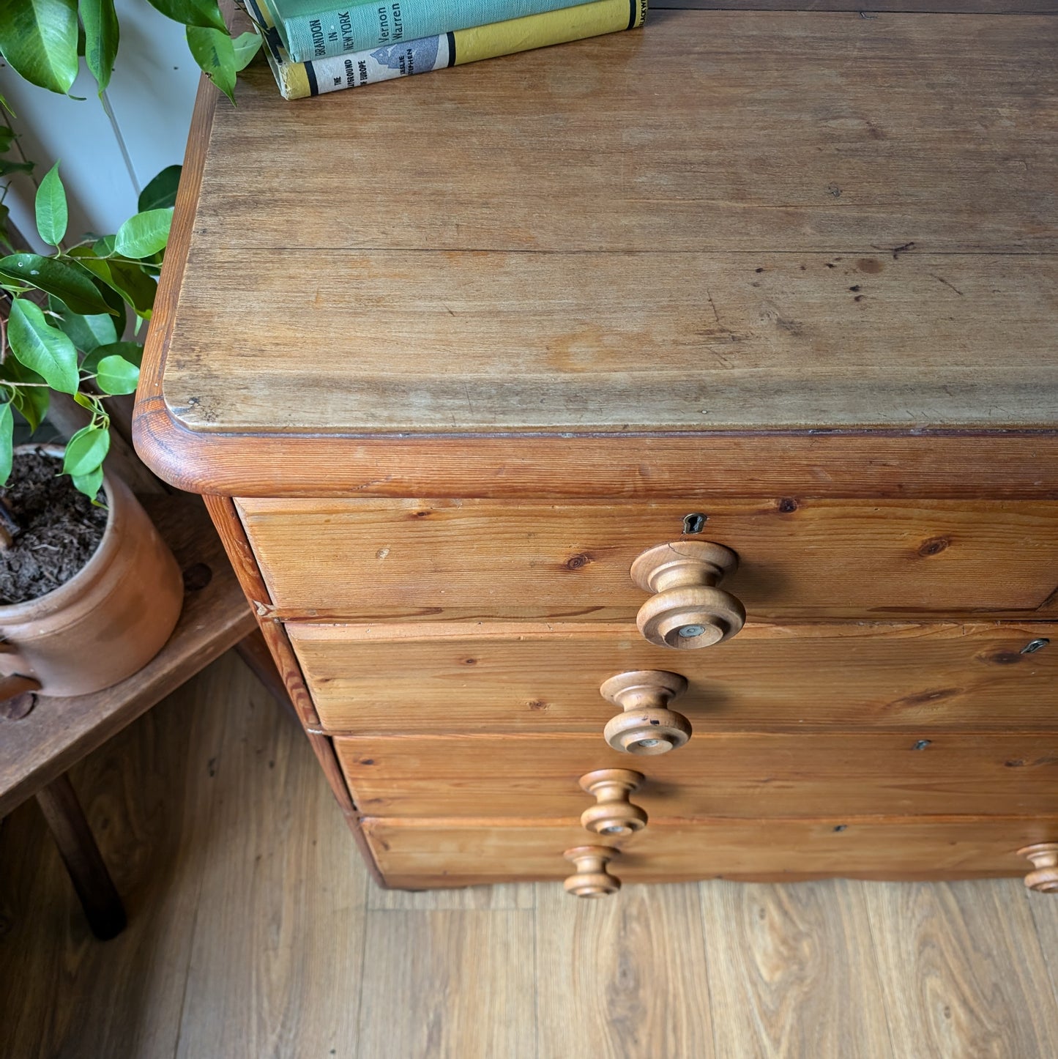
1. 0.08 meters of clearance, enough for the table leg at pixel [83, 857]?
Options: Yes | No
Yes
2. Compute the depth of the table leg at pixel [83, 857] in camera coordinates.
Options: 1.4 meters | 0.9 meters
1.4 meters
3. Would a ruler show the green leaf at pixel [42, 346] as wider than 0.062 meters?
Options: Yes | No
No
